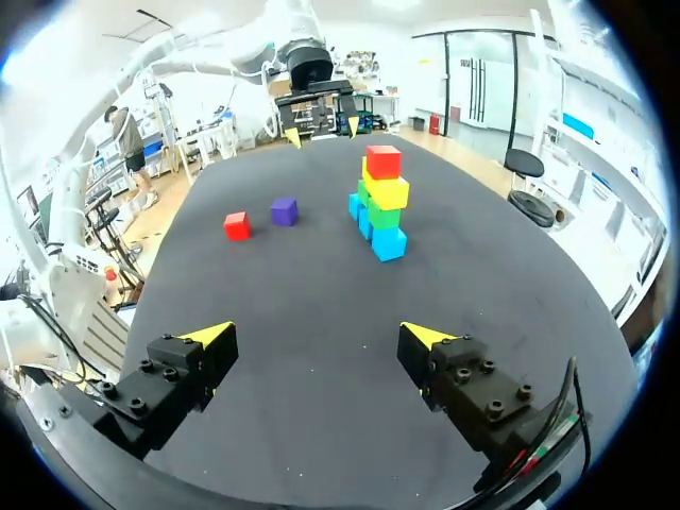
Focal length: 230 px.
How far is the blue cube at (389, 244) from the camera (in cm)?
26.7
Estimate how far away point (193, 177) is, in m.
2.849
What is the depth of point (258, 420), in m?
0.132
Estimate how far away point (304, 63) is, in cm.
24.1
